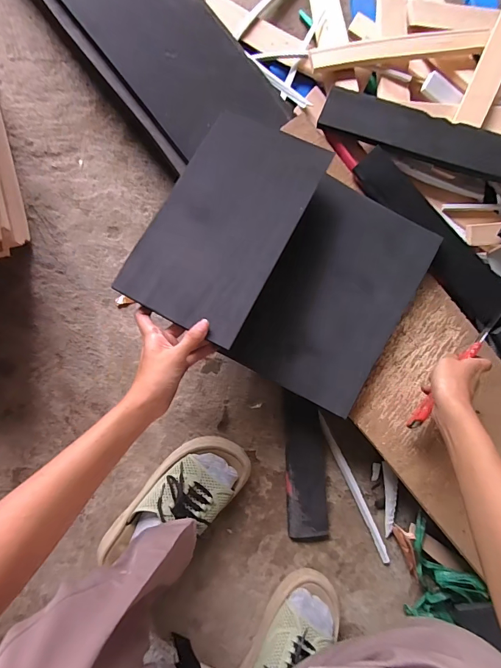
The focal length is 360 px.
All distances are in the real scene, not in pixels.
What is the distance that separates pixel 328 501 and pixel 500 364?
0.325 m

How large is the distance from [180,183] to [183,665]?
21.60 inches

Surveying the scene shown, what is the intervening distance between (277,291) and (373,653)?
386mm

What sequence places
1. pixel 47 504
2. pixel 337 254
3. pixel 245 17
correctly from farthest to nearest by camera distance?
pixel 245 17
pixel 337 254
pixel 47 504

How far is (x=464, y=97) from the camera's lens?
53.9 cm

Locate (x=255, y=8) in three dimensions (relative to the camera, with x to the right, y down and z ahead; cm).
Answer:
(0.8, -52.8, 62.0)

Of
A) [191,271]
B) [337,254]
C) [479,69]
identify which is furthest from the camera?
[479,69]

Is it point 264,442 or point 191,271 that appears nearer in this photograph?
point 191,271

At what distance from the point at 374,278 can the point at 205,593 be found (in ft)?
1.694

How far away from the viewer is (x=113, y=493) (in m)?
0.519

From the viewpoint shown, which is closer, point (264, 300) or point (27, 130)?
point (264, 300)

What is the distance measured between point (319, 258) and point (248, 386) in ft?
0.702

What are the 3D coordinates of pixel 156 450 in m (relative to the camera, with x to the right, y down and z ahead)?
(-0.139, 0.175, 0.533)

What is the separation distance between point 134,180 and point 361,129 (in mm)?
349

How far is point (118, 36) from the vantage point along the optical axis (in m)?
0.531

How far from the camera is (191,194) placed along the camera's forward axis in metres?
0.440

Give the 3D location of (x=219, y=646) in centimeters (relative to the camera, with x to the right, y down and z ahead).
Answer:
(-4.6, 45.8, 50.5)

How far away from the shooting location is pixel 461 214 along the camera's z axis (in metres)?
0.543

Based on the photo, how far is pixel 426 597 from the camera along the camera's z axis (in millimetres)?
530

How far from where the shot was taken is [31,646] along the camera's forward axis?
0.194 m

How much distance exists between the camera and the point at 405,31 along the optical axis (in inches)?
23.61

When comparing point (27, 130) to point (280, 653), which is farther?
point (27, 130)

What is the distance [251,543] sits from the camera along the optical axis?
52.8 centimetres
